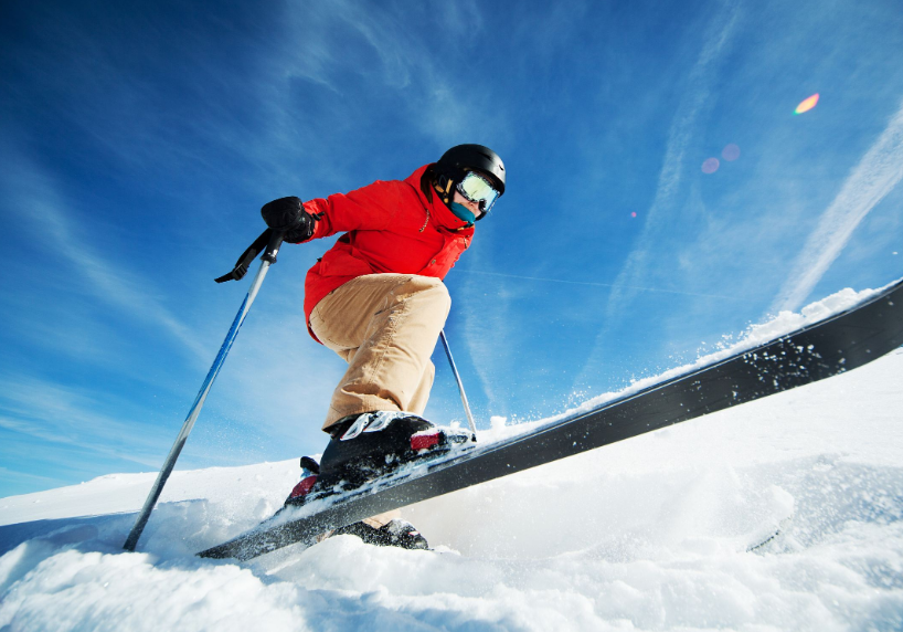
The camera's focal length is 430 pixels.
Estimate the distance from the camera to the black glove.
(1) 1.3 m (2) 0.6 m (3) 2.8 m
-> 1
Estimate how far from the lens the ski pole at (x=204, y=388) is.
(1) 1.2 m (2) 0.6 m
-> 1
For this image, determine the depth of the black helmet.
(1) 1.8 m (2) 0.4 m (3) 0.2 m (4) 0.8 m
-> 1
I'd like to know how much farther point (x=415, y=191) is than point (x=390, y=453) from where the camera is.
(1) 0.7 m (2) 0.2 m (3) 1.3 m (4) 0.4 m
-> 1
Find the depth of point (x=340, y=512).
(1) 0.5 m (2) 0.9 m (3) 0.2 m
-> 2
Depth estimate for point (x=368, y=213), please.
(1) 0.2 m (2) 0.8 m (3) 0.4 m (4) 1.5 m
-> 4
need distance the black glove at (x=289, y=219) to the black helmet at (x=466, y=164)
(1) 0.8 m (2) 1.5 m
-> 1
